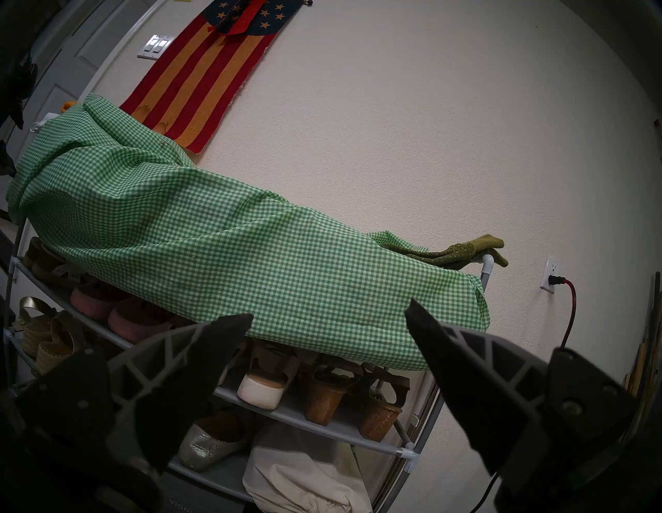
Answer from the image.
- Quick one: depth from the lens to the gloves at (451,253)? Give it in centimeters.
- About 38.3 cm
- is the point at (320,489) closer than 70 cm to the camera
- Yes
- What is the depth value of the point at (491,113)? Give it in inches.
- About 30.1 in
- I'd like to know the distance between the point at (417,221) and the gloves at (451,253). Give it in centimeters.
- About 34.3 cm
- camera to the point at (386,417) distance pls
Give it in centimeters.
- About 37.5 cm
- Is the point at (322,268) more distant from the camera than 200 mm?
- Yes
